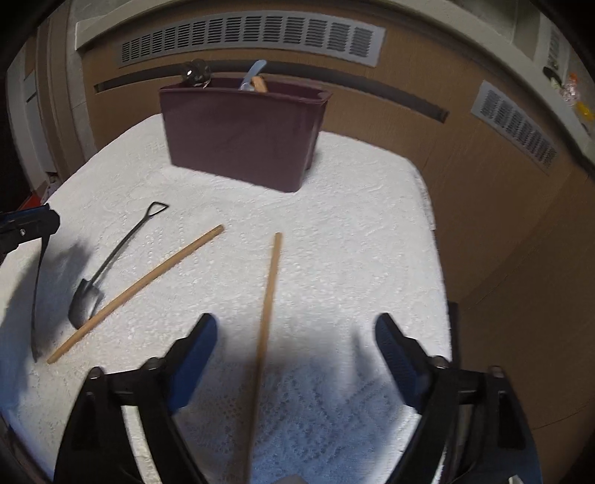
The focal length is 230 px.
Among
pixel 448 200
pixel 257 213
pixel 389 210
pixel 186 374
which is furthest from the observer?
pixel 448 200

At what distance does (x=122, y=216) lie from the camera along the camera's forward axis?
0.602 ft

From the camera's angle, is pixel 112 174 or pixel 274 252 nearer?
pixel 274 252

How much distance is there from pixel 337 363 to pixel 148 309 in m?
0.136

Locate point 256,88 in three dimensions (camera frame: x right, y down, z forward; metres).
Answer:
(-0.043, -0.180, 0.202)

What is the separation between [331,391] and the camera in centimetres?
12.3

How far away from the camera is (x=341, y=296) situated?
0.551ft

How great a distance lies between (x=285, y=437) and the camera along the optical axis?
10.1cm

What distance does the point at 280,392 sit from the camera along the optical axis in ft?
0.390

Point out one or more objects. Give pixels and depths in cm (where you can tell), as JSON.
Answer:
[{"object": "wooden chopstick", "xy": [269, 294], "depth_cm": 16.0}, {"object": "small shovel-shaped spoon", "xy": [84, 302]}]

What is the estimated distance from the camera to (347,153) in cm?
32.3

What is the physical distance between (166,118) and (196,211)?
0.121m

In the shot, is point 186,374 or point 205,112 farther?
point 205,112

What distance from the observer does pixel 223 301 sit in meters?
0.152

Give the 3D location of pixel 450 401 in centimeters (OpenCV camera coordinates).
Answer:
(4.6, 4.4, 4.6)

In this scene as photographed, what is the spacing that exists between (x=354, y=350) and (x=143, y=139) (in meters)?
0.422

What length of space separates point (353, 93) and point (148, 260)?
38.1cm

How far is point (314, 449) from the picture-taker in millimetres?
97
